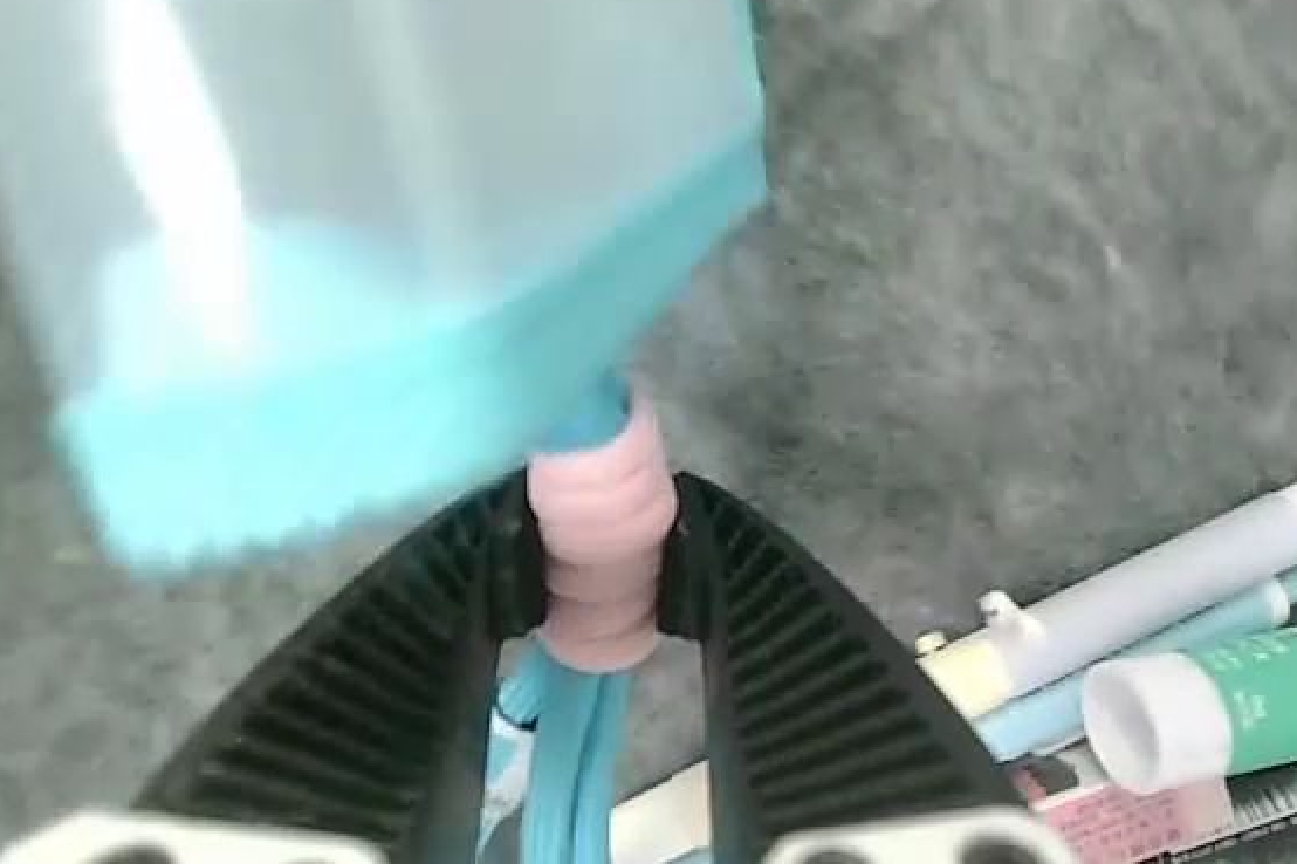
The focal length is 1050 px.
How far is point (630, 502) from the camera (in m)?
0.12
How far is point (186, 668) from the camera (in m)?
0.18
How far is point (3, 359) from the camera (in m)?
0.17
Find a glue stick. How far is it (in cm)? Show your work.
Pixel: (1263, 694)
Edge pixels: (1232, 635), (1259, 768)
Size in the image = sqrt((1259 - 1232)**2 + (768 - 635)**2) = 136 px
Actual size ~ 2.1 cm
Depth = focal length * actual size / size in the image = 1050 * 2.1 / 136 = 16.2 cm
